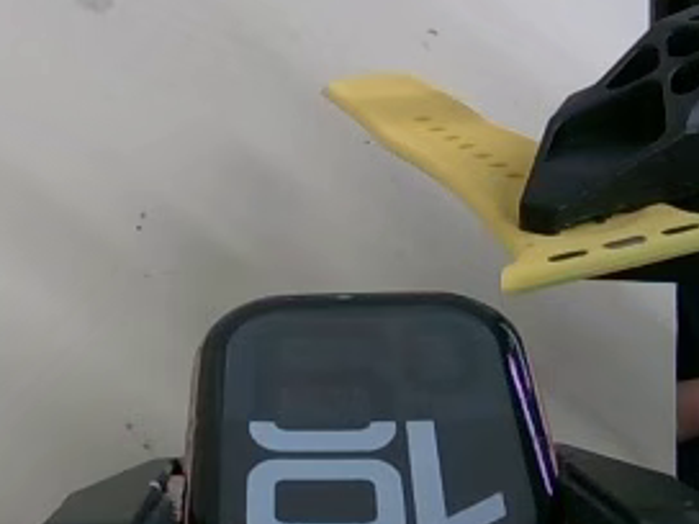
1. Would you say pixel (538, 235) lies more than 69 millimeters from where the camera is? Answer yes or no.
Yes
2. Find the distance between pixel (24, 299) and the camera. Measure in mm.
About 170 millimeters.
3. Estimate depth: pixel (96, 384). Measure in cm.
It's roughly 16.8 centimeters from the lens.
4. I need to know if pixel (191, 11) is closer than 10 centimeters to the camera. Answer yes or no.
No
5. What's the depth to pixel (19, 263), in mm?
175 millimeters.
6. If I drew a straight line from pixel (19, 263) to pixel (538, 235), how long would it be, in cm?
I get 9.5 centimeters.
